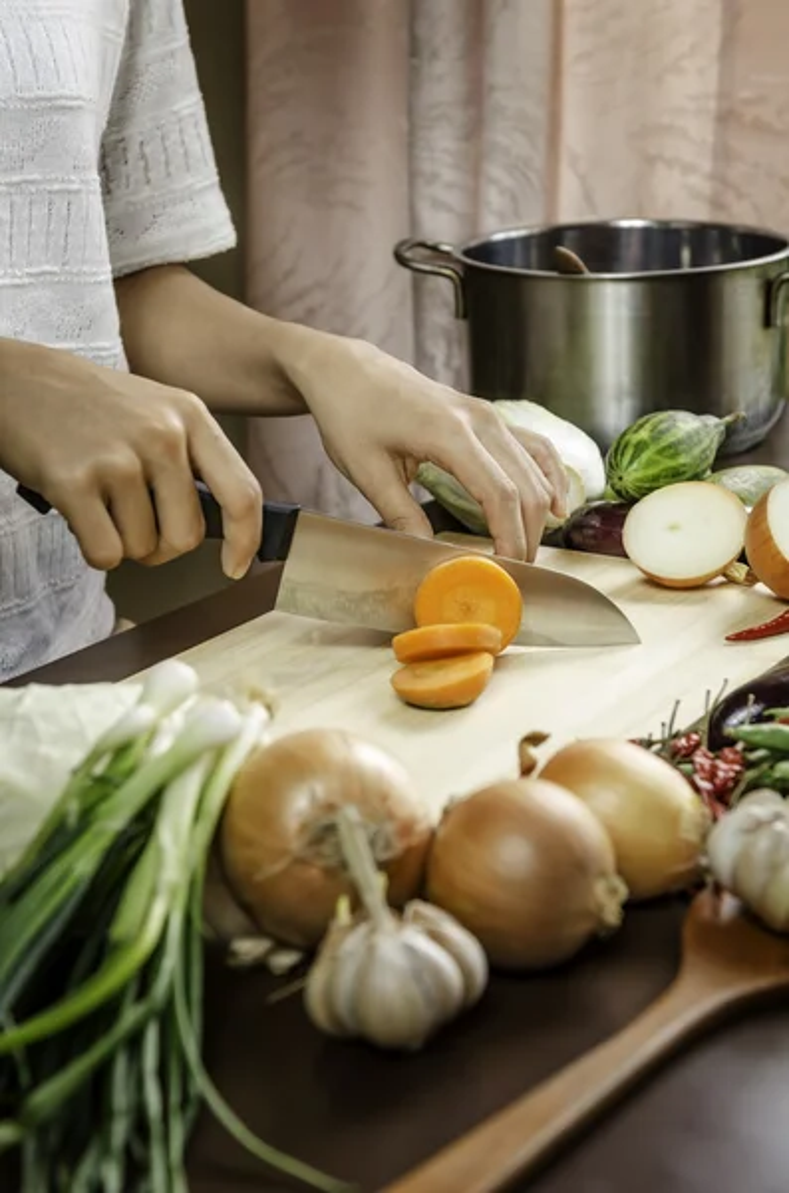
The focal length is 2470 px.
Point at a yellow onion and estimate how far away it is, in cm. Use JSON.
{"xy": [307, 830], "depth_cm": 90.9}
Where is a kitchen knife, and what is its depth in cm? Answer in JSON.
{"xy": [394, 577], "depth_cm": 125.7}
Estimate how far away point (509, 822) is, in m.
0.909
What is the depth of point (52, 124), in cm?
139.3
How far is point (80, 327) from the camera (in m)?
1.443
